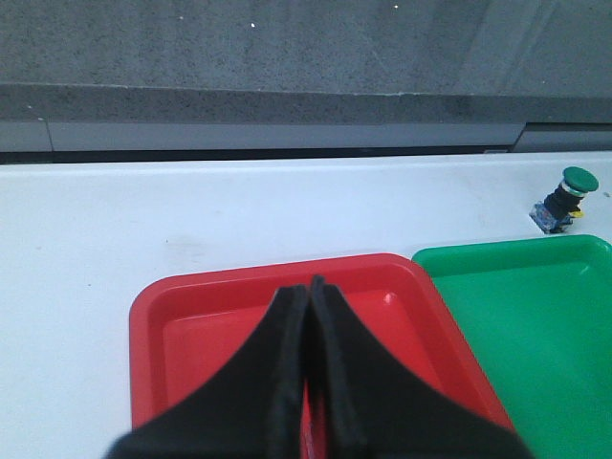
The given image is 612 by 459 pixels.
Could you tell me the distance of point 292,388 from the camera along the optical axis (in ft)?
0.251

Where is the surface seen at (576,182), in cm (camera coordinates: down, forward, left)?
(-2.8, 51.3, -29.2)

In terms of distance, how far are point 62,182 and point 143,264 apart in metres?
0.140

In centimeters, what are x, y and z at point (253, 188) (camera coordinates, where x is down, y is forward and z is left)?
(-2.2, 52.9, 6.0)

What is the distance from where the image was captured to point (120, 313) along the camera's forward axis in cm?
39.2

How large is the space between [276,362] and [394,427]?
25 millimetres

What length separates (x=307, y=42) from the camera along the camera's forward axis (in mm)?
596

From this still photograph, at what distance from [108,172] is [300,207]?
8.30 inches

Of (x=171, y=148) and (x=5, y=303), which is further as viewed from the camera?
(x=171, y=148)

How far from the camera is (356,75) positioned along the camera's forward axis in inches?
21.83

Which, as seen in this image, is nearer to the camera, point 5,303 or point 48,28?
point 5,303

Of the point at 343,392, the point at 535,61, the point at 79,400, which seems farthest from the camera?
the point at 535,61

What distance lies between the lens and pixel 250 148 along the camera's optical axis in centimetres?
56.7

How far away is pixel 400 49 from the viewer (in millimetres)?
625

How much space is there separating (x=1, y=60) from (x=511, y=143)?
629mm

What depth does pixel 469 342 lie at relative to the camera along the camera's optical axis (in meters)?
0.427

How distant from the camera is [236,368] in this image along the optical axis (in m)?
0.079

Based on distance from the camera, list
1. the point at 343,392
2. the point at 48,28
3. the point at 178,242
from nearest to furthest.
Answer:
the point at 343,392 < the point at 178,242 < the point at 48,28

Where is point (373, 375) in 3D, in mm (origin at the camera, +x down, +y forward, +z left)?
(27, 76, -11)

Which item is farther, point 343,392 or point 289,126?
point 289,126

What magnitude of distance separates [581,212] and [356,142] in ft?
0.897

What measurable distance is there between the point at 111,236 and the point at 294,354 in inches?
15.93

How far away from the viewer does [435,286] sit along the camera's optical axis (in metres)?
0.469
